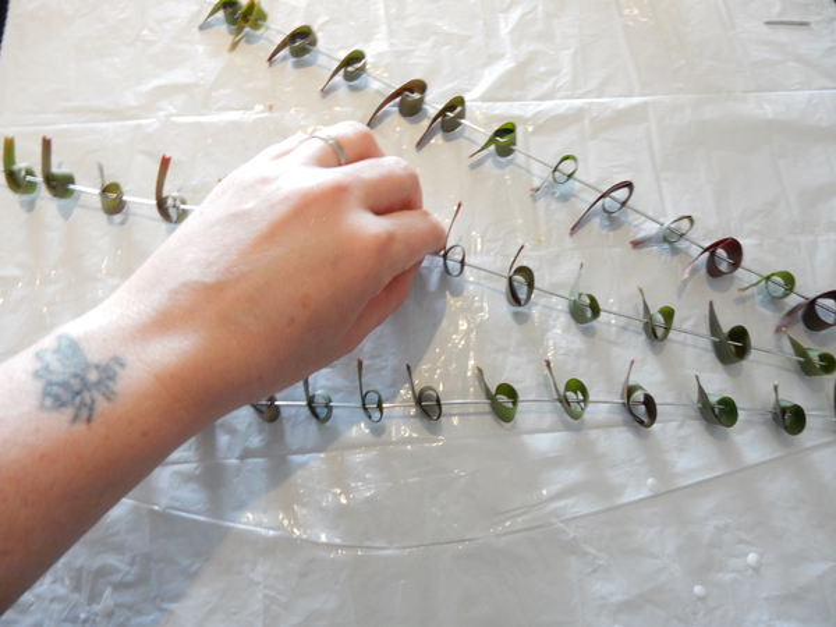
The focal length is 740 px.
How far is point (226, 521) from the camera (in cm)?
22.9
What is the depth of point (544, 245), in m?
0.262
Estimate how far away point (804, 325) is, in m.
0.254
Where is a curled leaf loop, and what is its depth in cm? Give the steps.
Pixel: (172, 199)
Edge pixels: (160, 159), (174, 223)
Size in the image = sqrt((174 - 160)^2 + (223 - 159)^2) = 66 px
Actual size: about 2.3 cm
Depth = focal length * actual size / size in the image = 740 * 2.3 / 66 = 25.8 cm
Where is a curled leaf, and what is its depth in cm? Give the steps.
Pixel: (453, 250)
Edge pixels: (453, 275), (459, 201)
Size in the image = sqrt((459 - 453)^2 + (275 - 201)^2) = 74 px
Actual size: about 2.6 cm
Depth = focal length * actual size / size in the image = 740 * 2.6 / 74 = 26.0 cm
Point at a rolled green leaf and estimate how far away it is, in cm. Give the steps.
Pixel: (638, 399)
Edge pixels: (627, 369), (649, 427)
Size in the image = sqrt((649 - 627)^2 + (427 - 369)^2) = 62 px
Actual size: about 2.0 cm
Depth = focal length * actual size / size in the image = 740 * 2.0 / 62 = 23.9 cm
